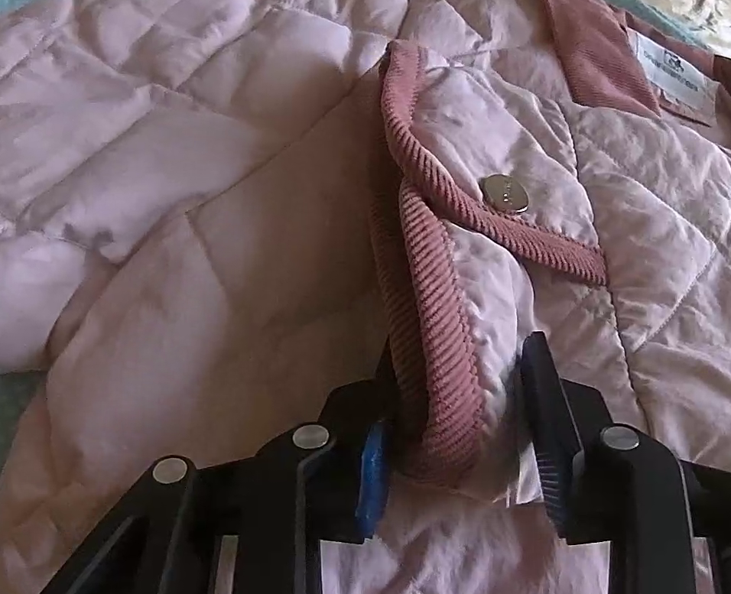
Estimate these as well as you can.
camera proximity point (360, 148) vs point (686, 40) - point (360, 148)
range to the ribbed cuff @ (440, 361) - 9 cm
farther one between point (435, 330) and the pink quilted jacket @ (730, 238) - the pink quilted jacket @ (730, 238)
front-most of point (158, 105), point (264, 345) - point (264, 345)
true distance the pink quilted jacket @ (730, 238) to the ribbed cuff @ (440, 361) - 14 cm
nearer to lens (point (664, 547) / point (488, 530)) - point (664, 547)
